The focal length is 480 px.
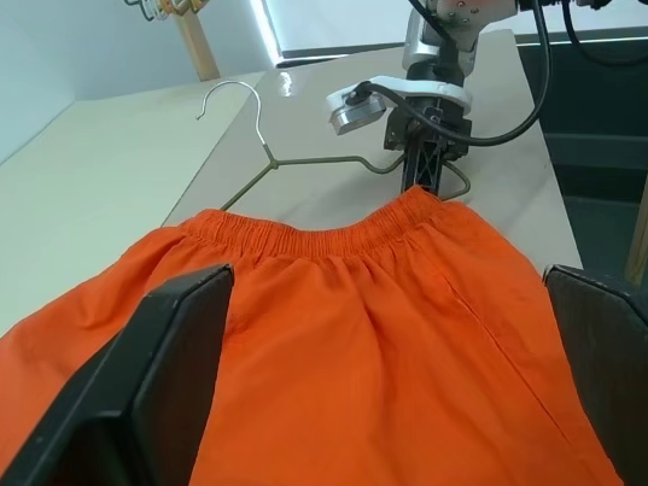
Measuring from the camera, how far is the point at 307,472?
256mm

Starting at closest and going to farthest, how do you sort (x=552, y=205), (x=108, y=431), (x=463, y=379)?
(x=108, y=431) < (x=463, y=379) < (x=552, y=205)

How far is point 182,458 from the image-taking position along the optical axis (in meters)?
0.07

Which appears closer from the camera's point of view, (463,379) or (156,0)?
(463,379)

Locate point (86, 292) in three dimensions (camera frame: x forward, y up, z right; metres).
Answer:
(0.404, -0.041, -0.197)

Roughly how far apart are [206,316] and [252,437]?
0.723 feet

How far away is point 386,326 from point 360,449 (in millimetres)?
80

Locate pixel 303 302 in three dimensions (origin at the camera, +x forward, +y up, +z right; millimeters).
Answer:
(340, -42, -14)

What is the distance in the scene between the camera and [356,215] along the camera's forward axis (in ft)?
1.45

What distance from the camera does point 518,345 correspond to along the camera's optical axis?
271 millimetres

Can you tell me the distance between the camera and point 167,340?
0.230 feet

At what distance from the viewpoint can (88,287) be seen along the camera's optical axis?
40.8 centimetres

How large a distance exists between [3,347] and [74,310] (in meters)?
0.06

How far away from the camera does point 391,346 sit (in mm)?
295

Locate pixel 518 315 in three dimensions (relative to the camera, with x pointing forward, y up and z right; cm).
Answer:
(28.2, -4.4, 11.7)

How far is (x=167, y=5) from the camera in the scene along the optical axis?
734 mm

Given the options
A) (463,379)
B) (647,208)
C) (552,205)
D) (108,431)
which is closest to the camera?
(108,431)

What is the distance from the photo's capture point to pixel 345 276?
345mm

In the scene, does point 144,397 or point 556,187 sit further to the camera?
point 556,187

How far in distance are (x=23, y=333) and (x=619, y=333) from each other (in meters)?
0.43

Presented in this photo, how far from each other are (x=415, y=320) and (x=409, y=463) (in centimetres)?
8.8

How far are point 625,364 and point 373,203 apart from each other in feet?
1.24

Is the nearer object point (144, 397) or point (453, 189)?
point (144, 397)
